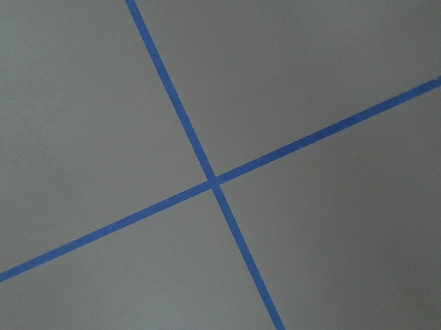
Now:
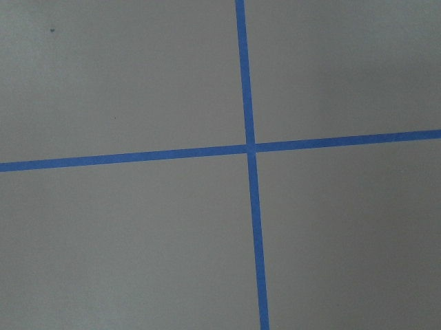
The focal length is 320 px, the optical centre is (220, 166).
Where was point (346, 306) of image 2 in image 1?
[355, 296]
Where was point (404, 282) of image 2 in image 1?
[402, 255]
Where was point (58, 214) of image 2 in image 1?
[64, 302]
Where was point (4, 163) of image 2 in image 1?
[0, 274]
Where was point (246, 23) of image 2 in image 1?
[165, 67]
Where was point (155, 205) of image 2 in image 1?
[146, 265]
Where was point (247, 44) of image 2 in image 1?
[174, 86]
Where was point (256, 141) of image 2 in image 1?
[216, 174]
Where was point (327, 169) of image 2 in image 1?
[292, 176]
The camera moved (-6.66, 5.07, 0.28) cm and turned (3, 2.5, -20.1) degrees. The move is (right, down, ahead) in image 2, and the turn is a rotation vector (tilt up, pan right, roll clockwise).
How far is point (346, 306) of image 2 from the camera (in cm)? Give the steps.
In image 1: (355, 296)
Lens distortion: small
Corrected for the turn = (355, 296) rotated by (-3, -2.5, 20.1) degrees = (286, 351)
Shift in x = 286 - 346 = -60 px
Pixels from centre = 286 - 220 = 66 px
Depth = (focal length * move right - pixels from centre * move ahead) / shift = (320 * (-6.66) - 66 * 0.28) / (-60) = (-2131.2 - 18.48) / (-60) = -2149.68 / (-60) = 35.8 cm
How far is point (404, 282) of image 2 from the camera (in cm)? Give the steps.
In image 1: (402, 255)
Lens distortion: small
Corrected for the turn = (402, 255) rotated by (-3, -2.5, 20.1) degrees = (344, 326)
Shift in x = 344 - 404 = -60 px
Pixels from centre = 344 - 220 = 124 px
Depth = (focal length * move right - pixels from centre * move ahead) / shift = (320 * (-6.66) - 124 * 0.28) / (-60) = (-2131.2 - 34.72) / (-60) = -2165.92 / (-60) = 36.1 cm
